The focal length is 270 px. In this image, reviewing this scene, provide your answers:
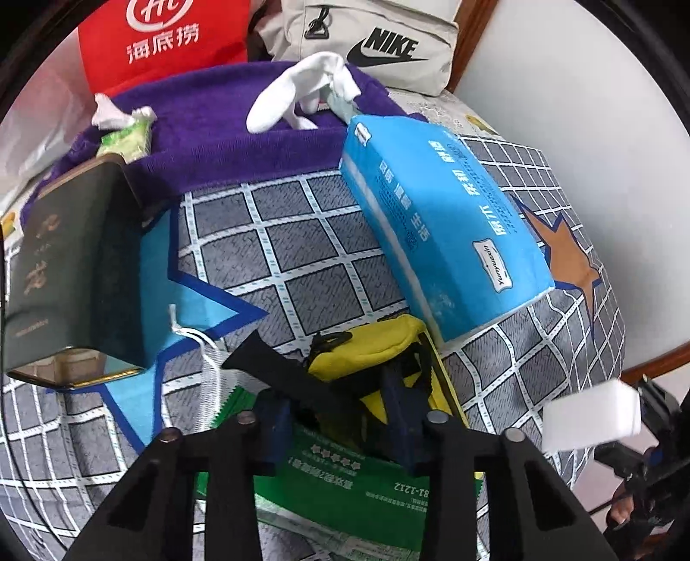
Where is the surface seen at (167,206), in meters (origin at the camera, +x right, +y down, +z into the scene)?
(-0.123, -0.067, 0.150)

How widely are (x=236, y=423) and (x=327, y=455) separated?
1.59 inches

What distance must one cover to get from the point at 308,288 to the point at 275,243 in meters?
0.04

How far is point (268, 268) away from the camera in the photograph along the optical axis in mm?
149

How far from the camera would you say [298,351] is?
13.5cm

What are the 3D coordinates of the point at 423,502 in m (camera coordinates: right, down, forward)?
(0.035, 0.085, 0.084)

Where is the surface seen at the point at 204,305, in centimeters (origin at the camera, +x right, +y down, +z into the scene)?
(-7.5, 0.3, 13.3)

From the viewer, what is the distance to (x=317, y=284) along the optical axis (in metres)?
0.15

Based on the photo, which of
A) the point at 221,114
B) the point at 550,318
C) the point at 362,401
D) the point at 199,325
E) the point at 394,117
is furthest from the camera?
the point at 221,114

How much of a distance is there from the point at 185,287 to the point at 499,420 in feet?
0.70

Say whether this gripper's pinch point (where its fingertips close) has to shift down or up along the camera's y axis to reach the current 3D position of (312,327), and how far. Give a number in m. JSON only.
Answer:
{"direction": "up", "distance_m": 0.020}

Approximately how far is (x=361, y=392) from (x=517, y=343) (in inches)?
5.34

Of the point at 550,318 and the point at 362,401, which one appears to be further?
the point at 550,318

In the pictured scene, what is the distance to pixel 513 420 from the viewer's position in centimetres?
14.2

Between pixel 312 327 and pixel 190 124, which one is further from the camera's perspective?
pixel 190 124

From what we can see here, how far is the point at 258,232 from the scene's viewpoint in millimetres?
157

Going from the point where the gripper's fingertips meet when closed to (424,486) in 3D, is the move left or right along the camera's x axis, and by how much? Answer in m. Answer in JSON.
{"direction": "right", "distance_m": 0.036}

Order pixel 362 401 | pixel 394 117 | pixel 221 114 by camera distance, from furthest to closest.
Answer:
pixel 221 114, pixel 394 117, pixel 362 401

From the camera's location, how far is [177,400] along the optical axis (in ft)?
0.36

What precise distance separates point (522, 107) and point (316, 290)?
0.63 meters

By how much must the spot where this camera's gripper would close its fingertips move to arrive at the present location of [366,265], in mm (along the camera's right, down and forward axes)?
(17, -56, 34)

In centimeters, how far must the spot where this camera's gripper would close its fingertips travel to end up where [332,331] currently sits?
2.3

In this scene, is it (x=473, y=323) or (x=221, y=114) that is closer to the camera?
(x=473, y=323)

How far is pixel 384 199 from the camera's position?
0.15 m

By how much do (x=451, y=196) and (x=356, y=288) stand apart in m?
0.08

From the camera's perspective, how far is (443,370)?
0.12 metres

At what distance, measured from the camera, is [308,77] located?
0.16 meters
